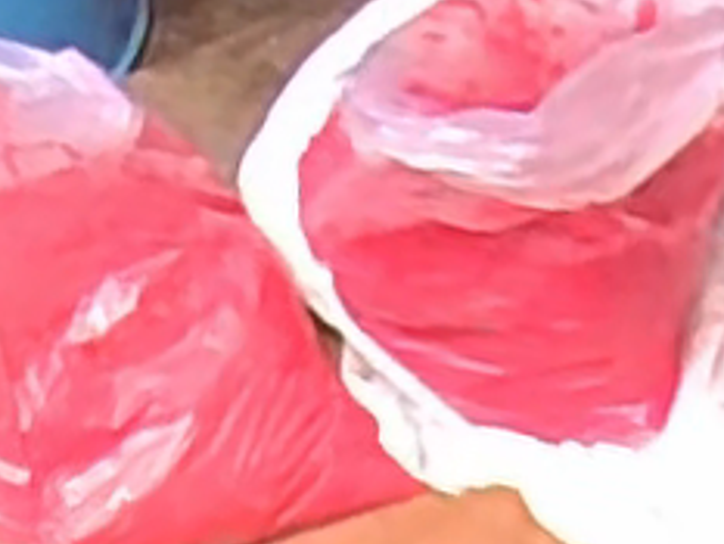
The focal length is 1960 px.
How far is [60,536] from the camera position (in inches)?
29.89

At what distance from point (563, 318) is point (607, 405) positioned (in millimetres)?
44

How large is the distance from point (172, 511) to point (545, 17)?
241 mm

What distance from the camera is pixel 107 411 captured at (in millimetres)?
761

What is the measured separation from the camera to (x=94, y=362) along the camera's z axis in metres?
0.763

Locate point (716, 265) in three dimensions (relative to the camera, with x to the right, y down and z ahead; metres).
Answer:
(0.152, -0.003, 0.845)

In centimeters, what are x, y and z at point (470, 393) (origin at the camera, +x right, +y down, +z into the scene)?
(4.4, 4.9, 80.2)

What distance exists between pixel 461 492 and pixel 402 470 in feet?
0.084

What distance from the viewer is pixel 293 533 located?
2.601 feet

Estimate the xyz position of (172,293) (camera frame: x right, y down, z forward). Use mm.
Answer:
(-75, 9, 773)

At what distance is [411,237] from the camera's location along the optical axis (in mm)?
740

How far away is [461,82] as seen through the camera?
70.8cm

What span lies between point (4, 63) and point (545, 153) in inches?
10.59

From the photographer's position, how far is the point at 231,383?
0.773m

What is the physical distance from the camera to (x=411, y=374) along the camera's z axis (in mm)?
809

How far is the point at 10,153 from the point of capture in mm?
690

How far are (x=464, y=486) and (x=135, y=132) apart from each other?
19.8 centimetres

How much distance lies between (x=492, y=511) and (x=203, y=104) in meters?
0.230
